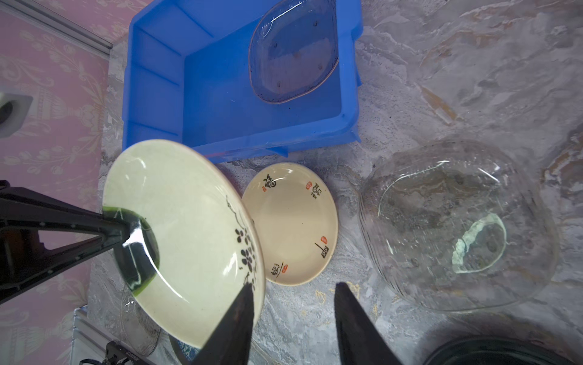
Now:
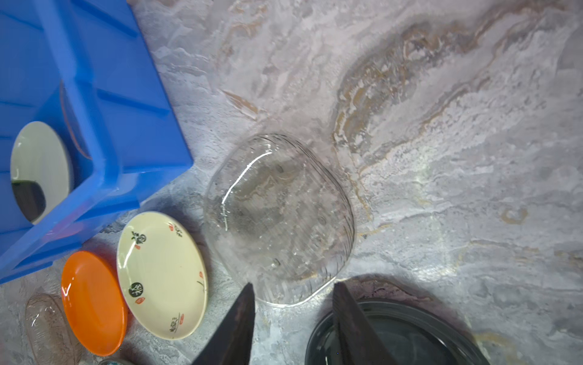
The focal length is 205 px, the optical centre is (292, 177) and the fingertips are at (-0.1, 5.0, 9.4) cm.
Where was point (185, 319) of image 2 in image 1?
[289, 271]
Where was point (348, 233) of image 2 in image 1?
[524, 273]
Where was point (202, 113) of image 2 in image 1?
[386, 99]
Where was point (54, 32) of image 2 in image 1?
out of view
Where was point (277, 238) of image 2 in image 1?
[426, 242]
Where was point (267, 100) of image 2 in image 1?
[471, 112]
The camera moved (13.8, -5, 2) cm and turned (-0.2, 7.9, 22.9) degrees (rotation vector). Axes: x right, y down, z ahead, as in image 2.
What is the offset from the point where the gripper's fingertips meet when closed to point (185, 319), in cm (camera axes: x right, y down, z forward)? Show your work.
In image 1: (289, 271)
Lens distortion: small
Without the rotation = (289, 271) rotated by (0.2, -7.9, -22.9) degrees = (298, 269)
Shift in x = 298 − 185 = 113 px
Pixels from centre = 298 − 292 = 6 px
Depth = (focal length × move right − pixels from centre × move ahead) ÷ shift = (205 × 13.8 − 6 × 2) ÷ 113 = (2829 − 12) ÷ 113 = 2817 ÷ 113 = 24.9 cm
Right of the camera ≈ -13.0 cm
Down from the camera ≈ 16.1 cm
Offset = (right, down, depth) − fingertips = (-13.0, 16.1, 24.9) − (-0.1, 5.0, 9.4) = (-12.9, 11.1, 15.5) cm
Between the fingers? no
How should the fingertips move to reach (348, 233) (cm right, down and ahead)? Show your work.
In image 1: (524, 273)
Lens distortion: small
Without the rotation = (524, 273) rotated by (0.2, -7.9, -22.9) degrees = (483, 180)
Shift in x = 483 − 348 = 135 px
Pixels from centre = 483 − 292 = 191 px
Depth = (focal length × move right − pixels from centre × move ahead) ÷ shift = (205 × 13.8 − 191 × 2) ÷ 135 = (2829 − 382) ÷ 135 = 2447 ÷ 135 = 18.1 cm
Right of the camera ≈ 4.9 cm
Down from the camera ≈ 4.6 cm
Offset = (right, down, depth) − fingertips = (4.9, 4.6, 18.1) − (-0.1, 5.0, 9.4) = (5.0, -0.4, 8.7) cm
Between the fingers? no
